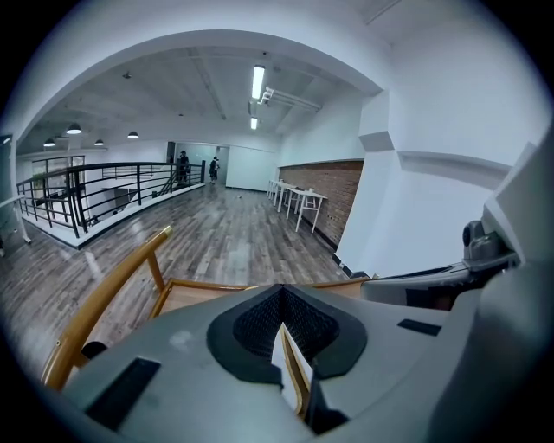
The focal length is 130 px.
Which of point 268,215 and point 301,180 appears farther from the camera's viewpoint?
point 301,180

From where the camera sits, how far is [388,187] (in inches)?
41.42

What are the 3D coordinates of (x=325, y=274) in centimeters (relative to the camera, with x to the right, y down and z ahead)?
(53.4, 62.2, 142.2)

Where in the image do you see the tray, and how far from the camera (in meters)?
[187,295], 0.254 meters

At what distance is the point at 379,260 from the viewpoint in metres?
1.236

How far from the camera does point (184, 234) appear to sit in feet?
5.409

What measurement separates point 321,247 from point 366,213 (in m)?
0.964

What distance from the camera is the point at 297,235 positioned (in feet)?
7.614

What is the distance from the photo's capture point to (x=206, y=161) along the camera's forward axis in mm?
4689

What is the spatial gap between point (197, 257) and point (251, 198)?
358.9 centimetres

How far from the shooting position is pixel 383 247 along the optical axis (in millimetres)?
1211

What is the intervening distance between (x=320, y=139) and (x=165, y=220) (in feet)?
11.141

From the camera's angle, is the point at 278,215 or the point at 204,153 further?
the point at 204,153

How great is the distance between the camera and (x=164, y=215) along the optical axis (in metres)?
2.092

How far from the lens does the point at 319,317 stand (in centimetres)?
6.8

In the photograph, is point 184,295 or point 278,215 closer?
point 184,295

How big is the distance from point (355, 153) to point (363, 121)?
49.6 centimetres

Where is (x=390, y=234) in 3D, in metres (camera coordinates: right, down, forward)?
(1.171, 0.145, 1.146)
